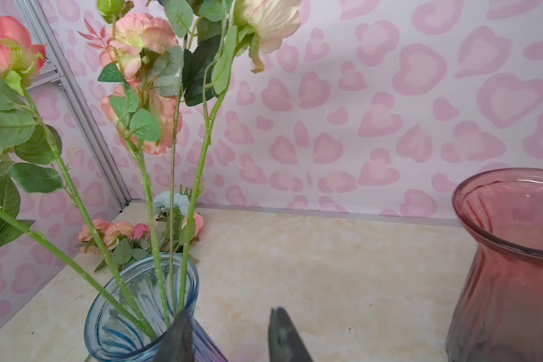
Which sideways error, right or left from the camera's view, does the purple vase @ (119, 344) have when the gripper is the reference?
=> left
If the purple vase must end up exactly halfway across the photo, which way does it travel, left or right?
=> right
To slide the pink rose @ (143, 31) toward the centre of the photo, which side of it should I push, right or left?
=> left
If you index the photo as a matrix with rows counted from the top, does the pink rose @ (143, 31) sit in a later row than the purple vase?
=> no
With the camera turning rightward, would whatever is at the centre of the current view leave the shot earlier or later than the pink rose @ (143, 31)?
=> later
